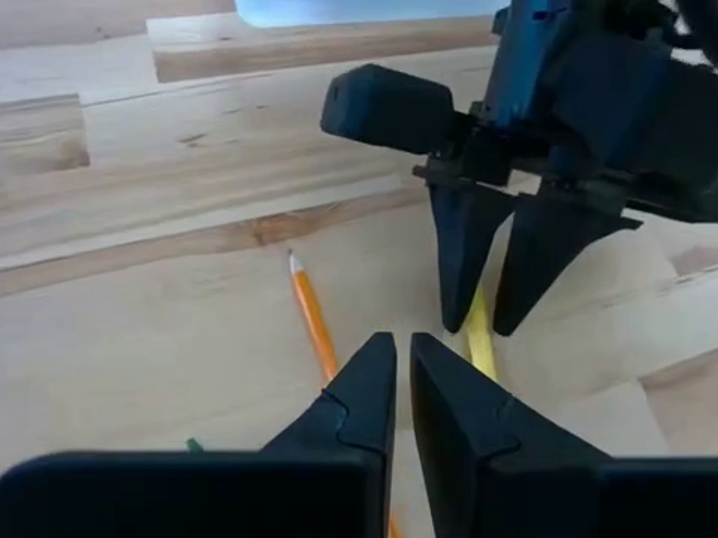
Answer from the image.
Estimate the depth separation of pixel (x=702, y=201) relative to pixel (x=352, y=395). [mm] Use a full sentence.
Behind pixel (x=352, y=395), at a greater camera distance, sits pixel (x=702, y=201), by 136 mm.
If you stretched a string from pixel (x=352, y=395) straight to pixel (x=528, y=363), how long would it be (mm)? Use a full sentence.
The distance separating pixel (x=352, y=395) and pixel (x=528, y=363) is roughly 197 mm.
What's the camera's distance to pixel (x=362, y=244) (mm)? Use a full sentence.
Measured from the camera, pixel (x=362, y=244) is 252 mm away.
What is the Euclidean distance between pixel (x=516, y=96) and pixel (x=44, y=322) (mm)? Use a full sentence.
Measured in 3D, the distance from pixel (x=516, y=96) to pixel (x=44, y=322) is 221 mm.
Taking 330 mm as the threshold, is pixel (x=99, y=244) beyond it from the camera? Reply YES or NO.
NO
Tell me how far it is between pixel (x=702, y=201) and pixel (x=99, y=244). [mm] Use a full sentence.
The distance from pixel (x=702, y=201) to pixel (x=99, y=244) is 273 mm.
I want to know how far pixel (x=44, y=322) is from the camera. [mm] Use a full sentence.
The z-distance from the camera to pixel (x=44, y=322) is 212 mm.
